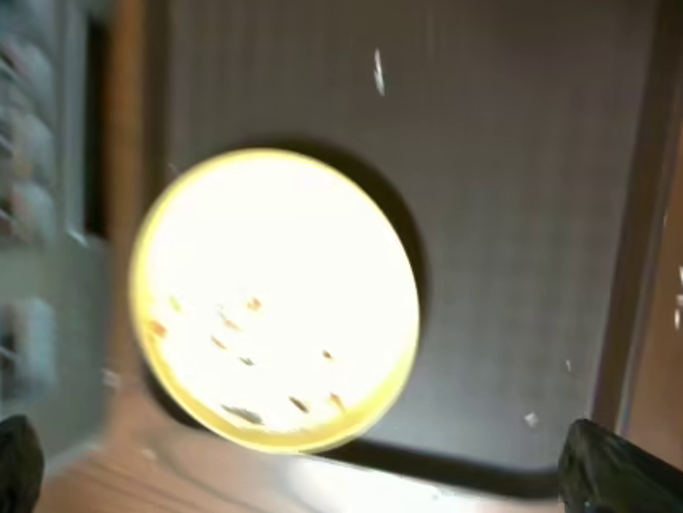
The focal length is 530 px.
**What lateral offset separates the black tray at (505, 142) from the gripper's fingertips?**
right by 114mm

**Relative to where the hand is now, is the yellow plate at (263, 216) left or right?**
left

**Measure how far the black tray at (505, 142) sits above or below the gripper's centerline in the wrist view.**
up by 17mm

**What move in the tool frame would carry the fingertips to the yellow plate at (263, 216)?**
left by 20mm / down by 34mm / forward by 243mm

